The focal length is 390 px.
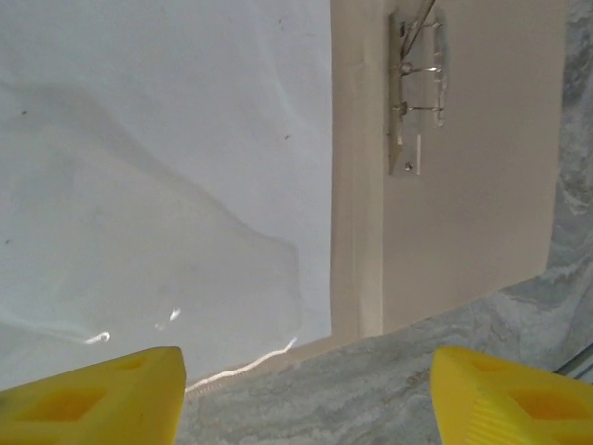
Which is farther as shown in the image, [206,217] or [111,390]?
[206,217]

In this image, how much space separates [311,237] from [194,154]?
0.266 feet

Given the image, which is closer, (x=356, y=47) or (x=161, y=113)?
(x=161, y=113)

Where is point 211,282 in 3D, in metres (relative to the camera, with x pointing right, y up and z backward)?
(-0.042, -0.030, -0.194)

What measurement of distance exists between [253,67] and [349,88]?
62mm

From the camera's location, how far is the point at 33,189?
5.91 inches

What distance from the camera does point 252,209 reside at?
0.662ft

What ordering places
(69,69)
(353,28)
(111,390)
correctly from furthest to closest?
(353,28), (69,69), (111,390)

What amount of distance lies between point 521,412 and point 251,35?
0.188 meters

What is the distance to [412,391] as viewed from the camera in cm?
29.1

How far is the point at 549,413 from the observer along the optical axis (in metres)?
0.069

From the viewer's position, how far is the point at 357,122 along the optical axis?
0.233m

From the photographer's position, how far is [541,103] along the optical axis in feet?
1.146

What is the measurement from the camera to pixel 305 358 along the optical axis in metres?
0.232

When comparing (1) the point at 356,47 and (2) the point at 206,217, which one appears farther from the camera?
(1) the point at 356,47

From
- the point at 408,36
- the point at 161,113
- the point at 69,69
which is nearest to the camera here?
the point at 69,69

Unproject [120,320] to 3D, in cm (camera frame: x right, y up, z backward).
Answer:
(-7.8, -4.3, -17.3)

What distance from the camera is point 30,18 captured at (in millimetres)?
144

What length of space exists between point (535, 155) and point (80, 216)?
369 millimetres

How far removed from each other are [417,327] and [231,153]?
189 mm

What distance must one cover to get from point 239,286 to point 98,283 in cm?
6.6

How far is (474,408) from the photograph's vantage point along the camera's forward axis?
7.0 centimetres

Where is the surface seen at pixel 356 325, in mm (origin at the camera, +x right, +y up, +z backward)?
(38, -66, -251)
